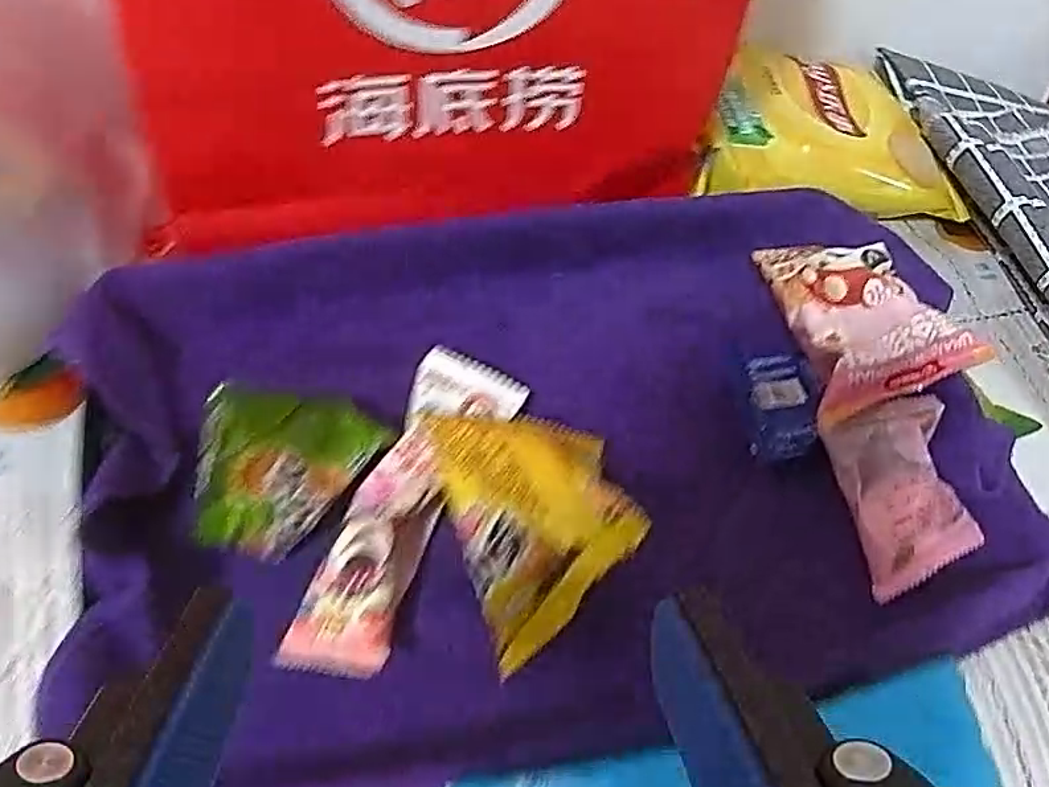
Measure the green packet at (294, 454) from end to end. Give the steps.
Actual size ≈ 5.2 cm
Opposite edges: (280, 555), (303, 398)
Size in pixels = sqrt((303 - 280)^2 + (555 - 398)^2) = 159 px
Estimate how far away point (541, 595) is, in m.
0.23
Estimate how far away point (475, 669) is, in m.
0.25
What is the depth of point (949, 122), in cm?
36.4
